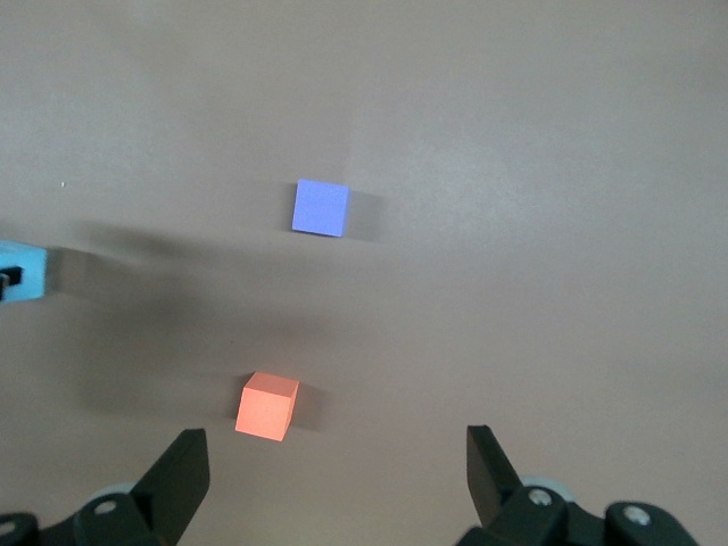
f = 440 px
| the blue block at (322,201) up/down offset (gripper frame) | 10 cm up |
| the blue block at (322,201) offset from the fingertips along pointing direction | 37 cm |
